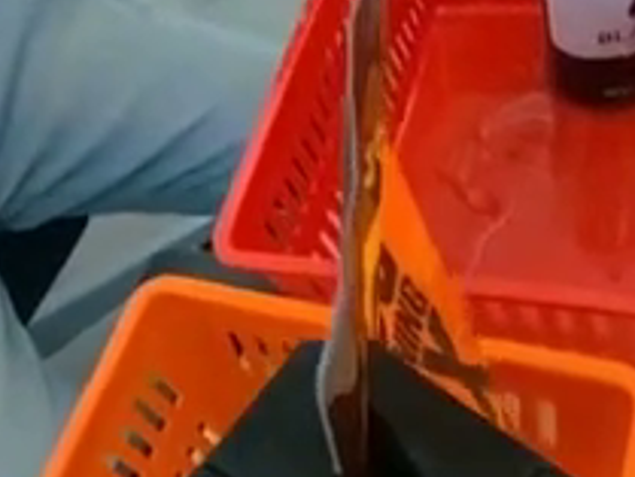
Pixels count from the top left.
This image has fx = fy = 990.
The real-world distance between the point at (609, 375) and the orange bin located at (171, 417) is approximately 9 centimeters.
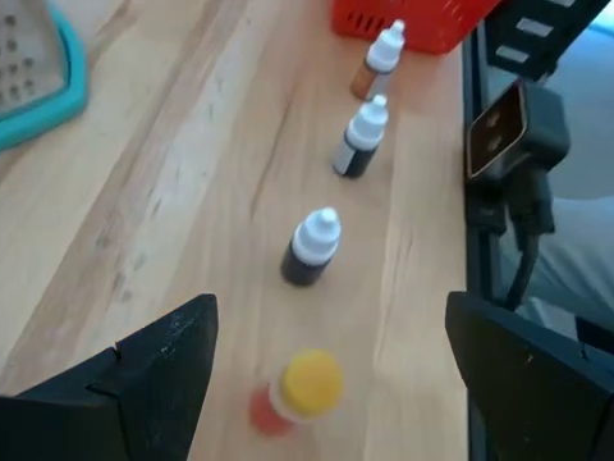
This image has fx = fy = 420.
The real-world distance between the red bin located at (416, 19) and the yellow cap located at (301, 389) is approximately 25 centimeters.
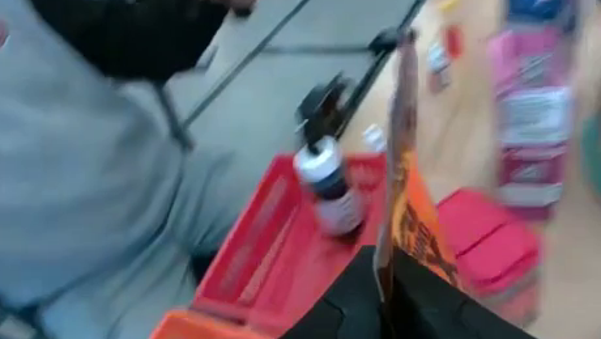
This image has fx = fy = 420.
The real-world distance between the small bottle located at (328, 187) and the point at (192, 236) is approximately 51 centimeters.
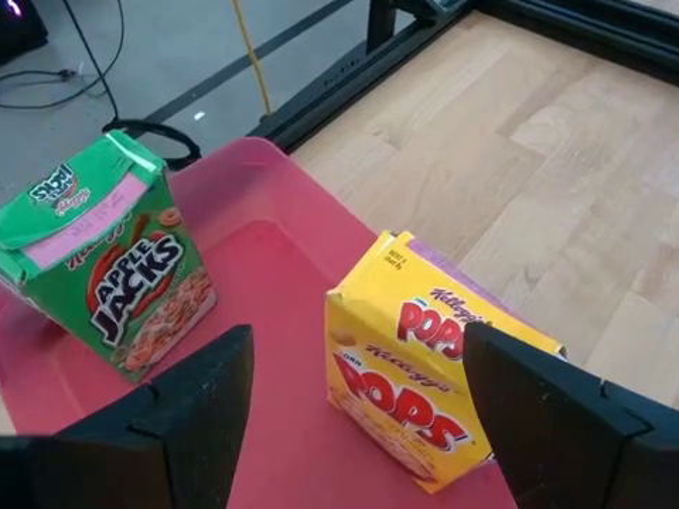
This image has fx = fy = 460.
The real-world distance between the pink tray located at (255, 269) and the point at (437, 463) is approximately 17 centimeters.
